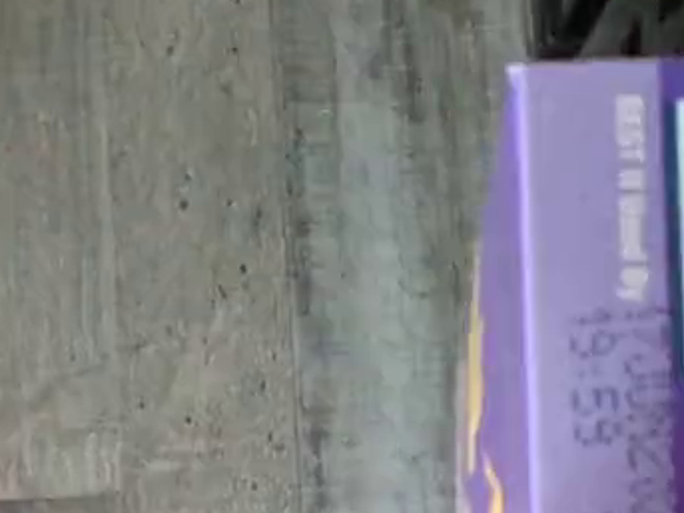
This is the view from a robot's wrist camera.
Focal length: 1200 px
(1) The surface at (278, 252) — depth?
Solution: It's roughly 40.2 centimetres from the lens.
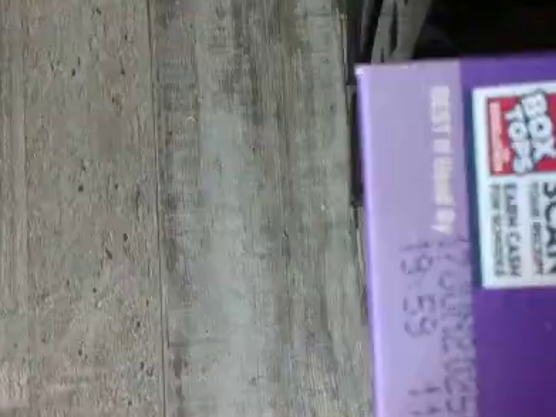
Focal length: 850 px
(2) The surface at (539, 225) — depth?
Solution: It's roughly 10.3 centimetres from the lens.
